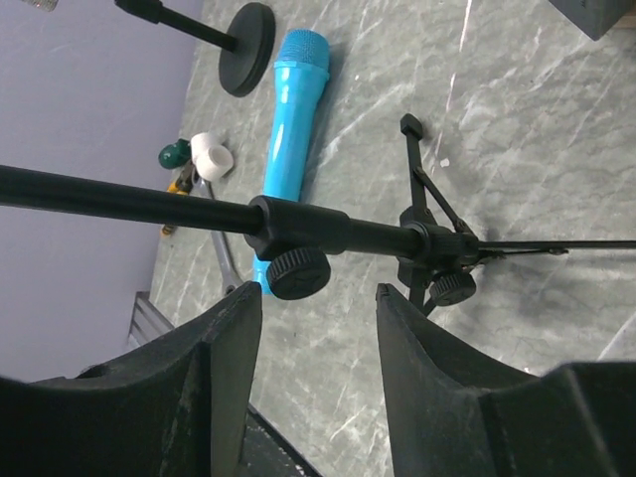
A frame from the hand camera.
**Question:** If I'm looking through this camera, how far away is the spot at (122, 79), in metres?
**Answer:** 0.658 m

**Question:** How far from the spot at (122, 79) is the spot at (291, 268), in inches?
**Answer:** 25.2 in

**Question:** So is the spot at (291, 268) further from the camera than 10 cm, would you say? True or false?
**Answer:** true

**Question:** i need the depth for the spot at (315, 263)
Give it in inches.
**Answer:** 5.6 in

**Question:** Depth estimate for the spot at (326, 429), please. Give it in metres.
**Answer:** 0.344 m

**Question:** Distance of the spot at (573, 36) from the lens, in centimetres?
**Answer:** 22.6 cm

